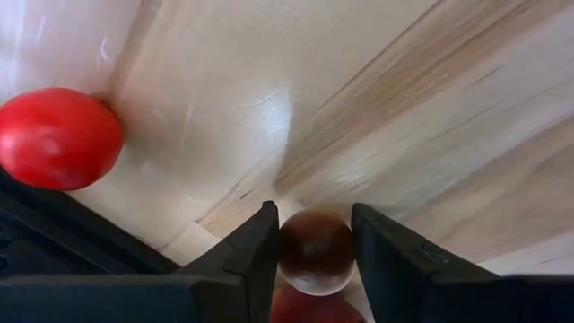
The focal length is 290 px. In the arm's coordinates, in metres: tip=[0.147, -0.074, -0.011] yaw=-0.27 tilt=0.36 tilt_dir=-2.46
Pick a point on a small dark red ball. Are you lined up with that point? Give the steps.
Small dark red ball: pixel (315, 252)
Spot straight below the gripper: (316, 214)
Gap right in the image: about 0.003 m
Gap up in the image: about 0.002 m
Image right, in the arm's axes = (cos(yaw), sin(yaw)) = (cos(-0.27), sin(-0.27)) = (0.964, -0.267)
Image up, in the arm's axes = (-sin(yaw), cos(yaw)) = (0.267, 0.964)
Move = gap right * image right + gap up * image up = 0.003 * (0.964, -0.267) + 0.002 * (0.267, 0.964) = (0.003, 0.001) m
Goal = tip + move = (0.147, -0.074) + (0.003, 0.001) = (0.150, -0.073) m
Length of the move = sqrt(0.003^2 + 0.001^2) = 0.003 m
Lined up (within 0.02 m)? 0.003 < 0.02, so yes
